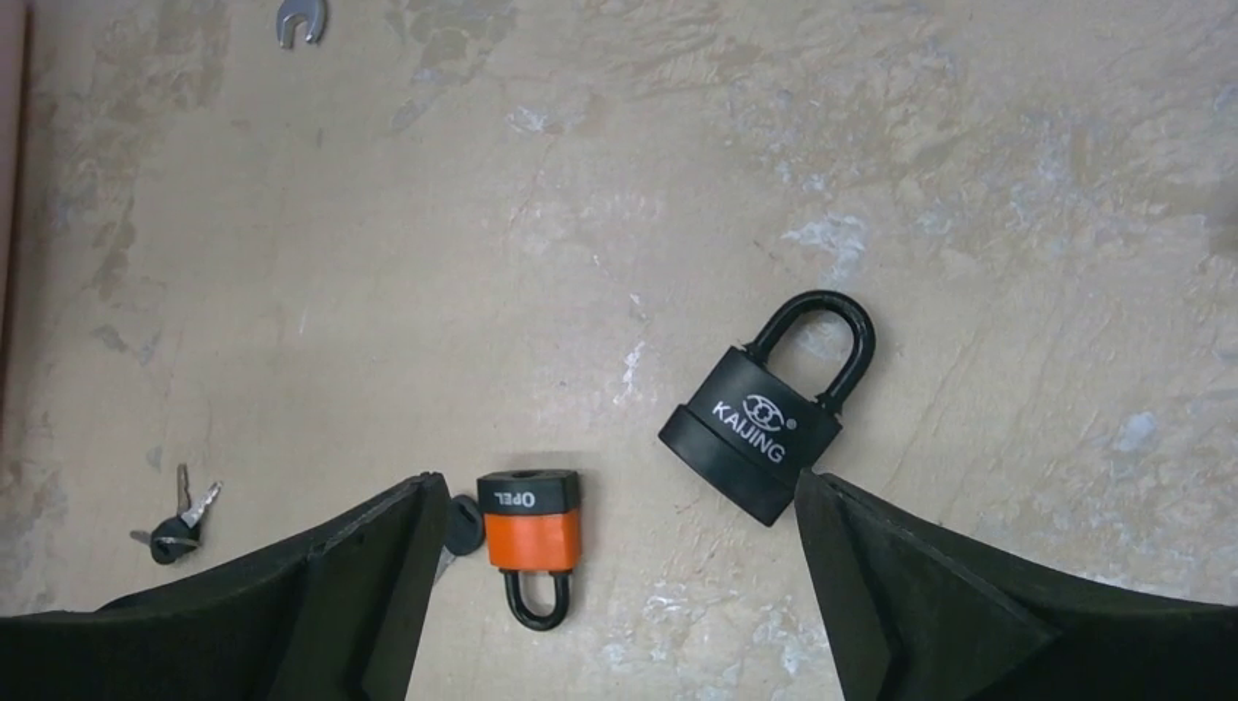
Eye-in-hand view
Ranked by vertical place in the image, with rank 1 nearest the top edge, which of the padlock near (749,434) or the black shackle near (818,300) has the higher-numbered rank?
the padlock
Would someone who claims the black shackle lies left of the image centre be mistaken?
yes
